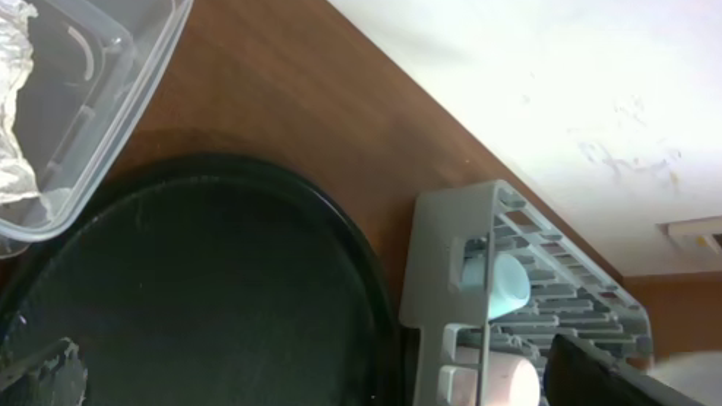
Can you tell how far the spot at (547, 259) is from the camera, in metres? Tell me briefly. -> Along the camera's viewing axis, the spot at (547, 259) is 0.663 m out.
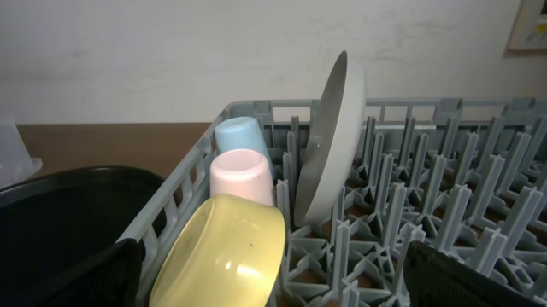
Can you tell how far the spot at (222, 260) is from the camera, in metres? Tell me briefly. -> Along the camera's viewing axis, the spot at (222, 260) is 0.160 m out.
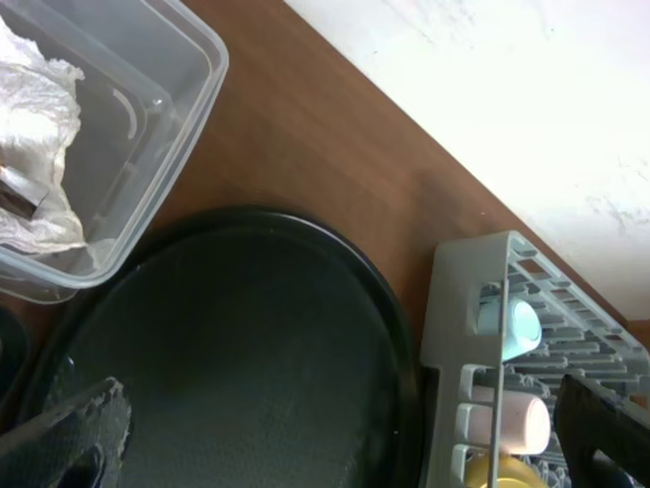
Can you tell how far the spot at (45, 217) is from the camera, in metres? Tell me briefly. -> Along the camera's viewing axis, the spot at (45, 217) is 0.289 m out.
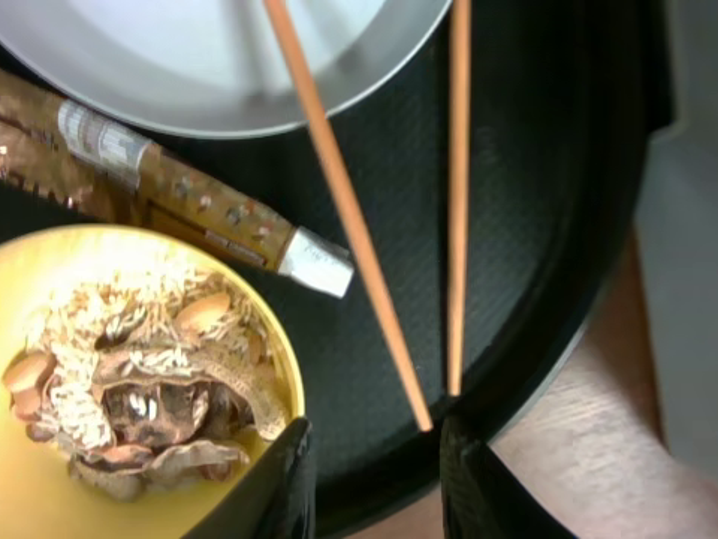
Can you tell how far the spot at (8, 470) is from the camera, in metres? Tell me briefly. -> Along the camera's viewing axis, the spot at (8, 470) is 0.179 m out.
